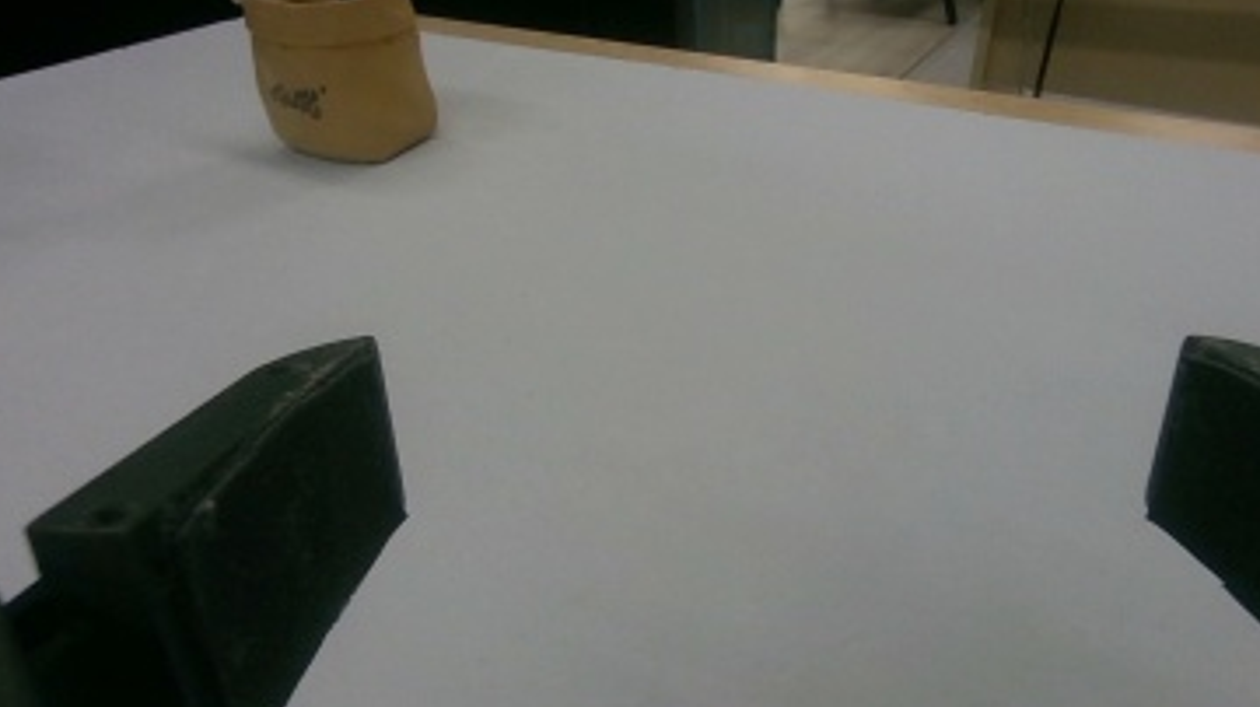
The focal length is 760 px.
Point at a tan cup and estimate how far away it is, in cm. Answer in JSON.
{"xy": [337, 47], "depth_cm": 35.1}
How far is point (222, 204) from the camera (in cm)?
35.6
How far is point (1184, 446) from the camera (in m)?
0.08
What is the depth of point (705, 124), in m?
0.42
